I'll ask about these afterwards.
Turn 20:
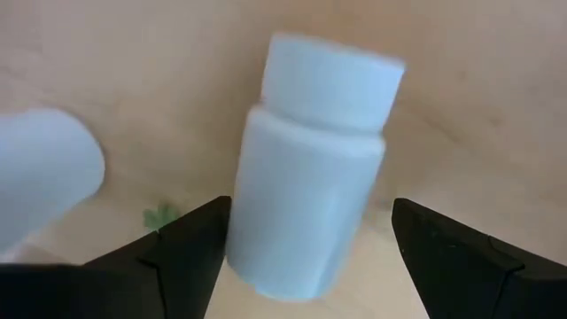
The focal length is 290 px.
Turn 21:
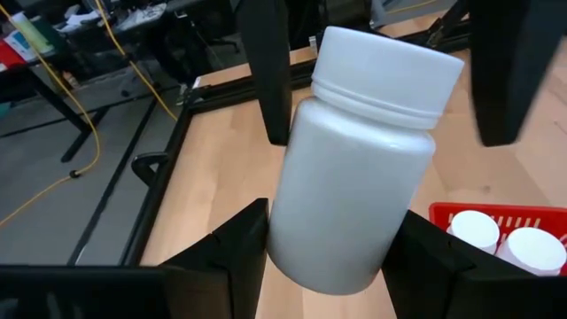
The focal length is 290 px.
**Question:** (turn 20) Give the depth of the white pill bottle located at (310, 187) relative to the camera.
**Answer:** The camera is 8cm from the white pill bottle located at (310, 187).

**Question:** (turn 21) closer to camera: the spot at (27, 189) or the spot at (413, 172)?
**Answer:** The spot at (413, 172).

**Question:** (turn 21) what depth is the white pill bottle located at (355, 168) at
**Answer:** The camera is 7cm from the white pill bottle located at (355, 168).

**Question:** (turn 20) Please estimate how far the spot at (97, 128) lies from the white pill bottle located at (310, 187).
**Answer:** Around 9cm.

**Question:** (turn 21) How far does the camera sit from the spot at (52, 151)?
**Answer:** It's roughly 294cm from the lens.

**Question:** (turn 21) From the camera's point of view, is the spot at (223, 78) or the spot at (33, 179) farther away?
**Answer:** That would be the spot at (33, 179).

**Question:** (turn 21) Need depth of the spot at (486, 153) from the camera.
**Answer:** Depth: 39cm.

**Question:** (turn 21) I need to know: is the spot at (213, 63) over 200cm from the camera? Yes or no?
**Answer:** Yes.

